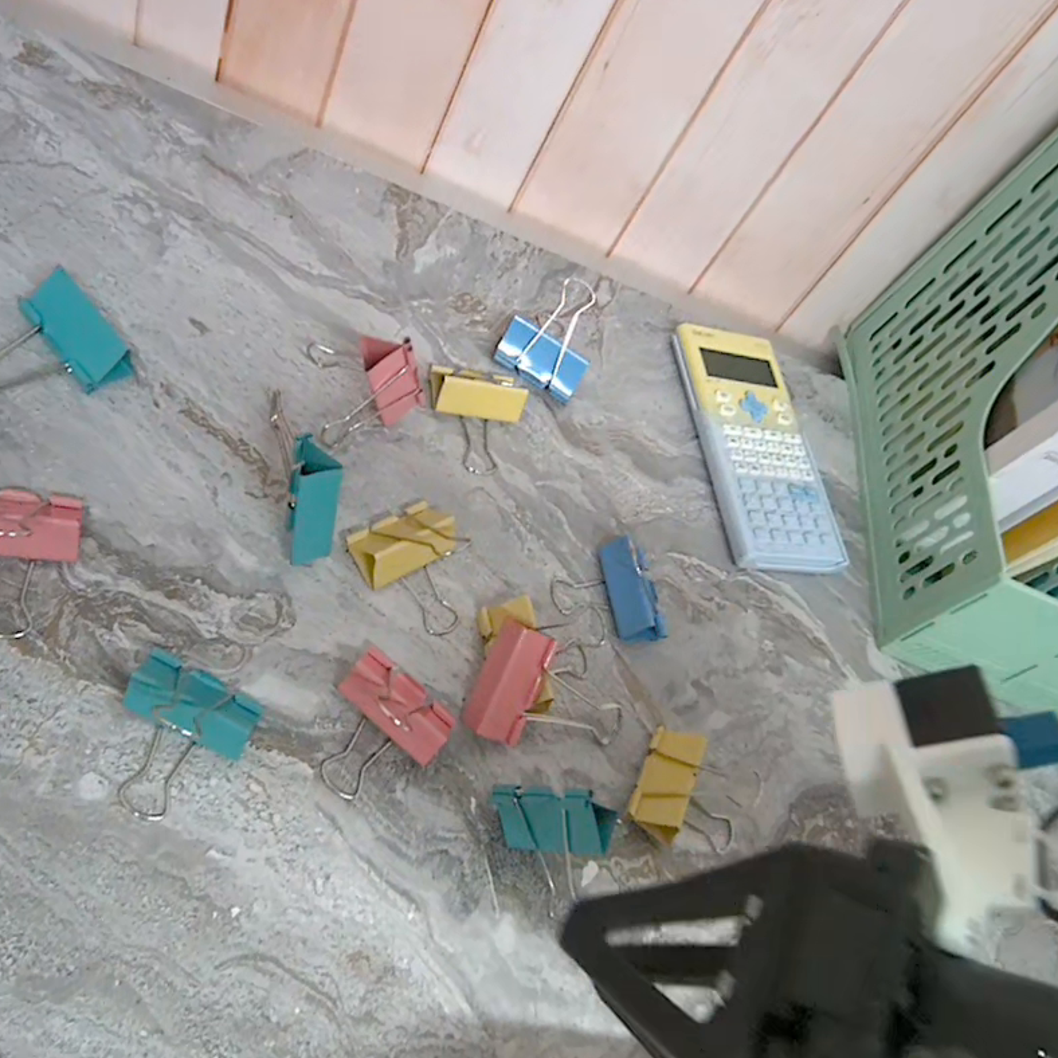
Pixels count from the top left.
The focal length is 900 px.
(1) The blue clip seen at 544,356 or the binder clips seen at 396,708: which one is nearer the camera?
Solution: binder clips
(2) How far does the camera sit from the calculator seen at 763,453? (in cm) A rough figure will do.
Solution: 55
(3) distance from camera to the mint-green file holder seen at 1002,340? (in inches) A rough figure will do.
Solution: 21
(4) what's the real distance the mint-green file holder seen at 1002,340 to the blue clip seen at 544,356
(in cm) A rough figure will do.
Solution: 27
